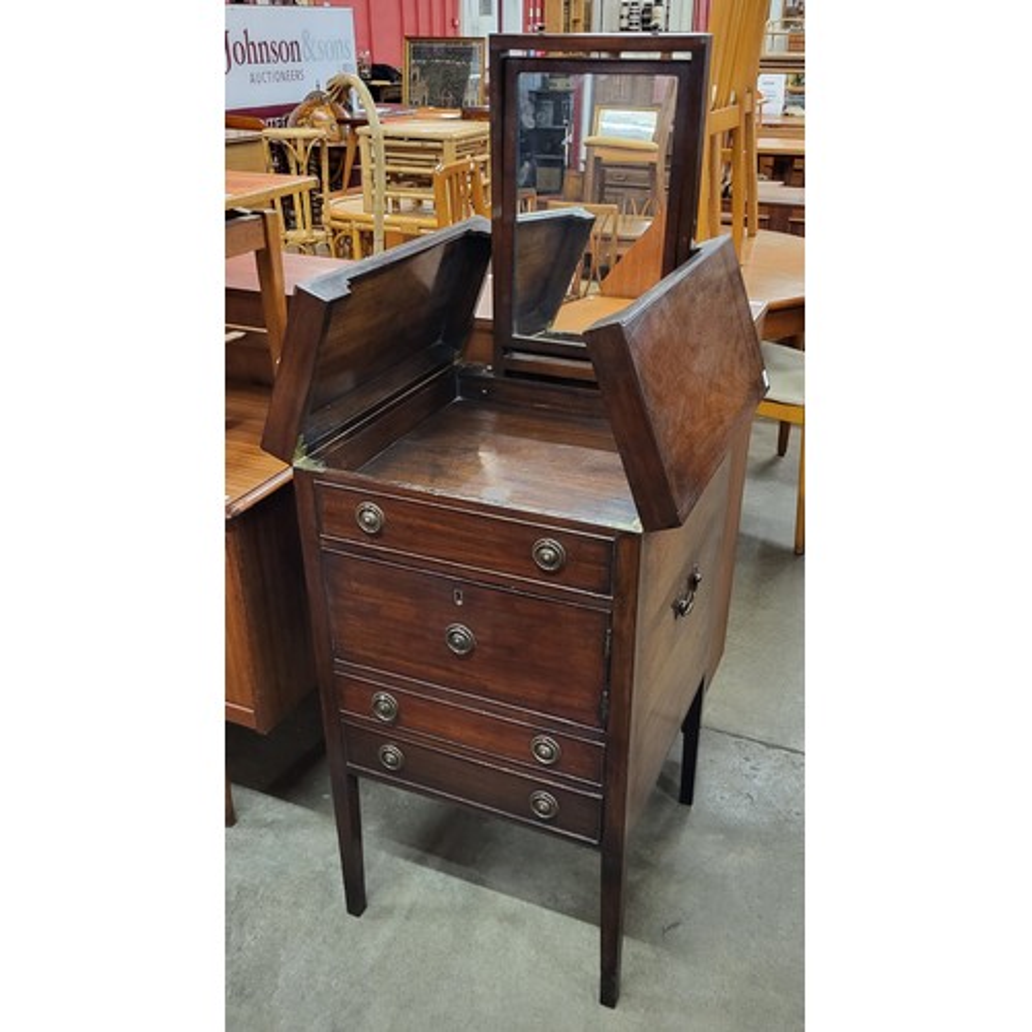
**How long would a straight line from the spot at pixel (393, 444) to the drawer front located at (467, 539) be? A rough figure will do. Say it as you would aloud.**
Twenty-seven centimetres.

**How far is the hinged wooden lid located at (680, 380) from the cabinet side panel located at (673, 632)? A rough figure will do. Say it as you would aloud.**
Forty-three centimetres.

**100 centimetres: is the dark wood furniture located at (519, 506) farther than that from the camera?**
Yes.

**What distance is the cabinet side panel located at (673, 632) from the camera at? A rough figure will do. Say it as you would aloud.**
Two hundred twelve centimetres.

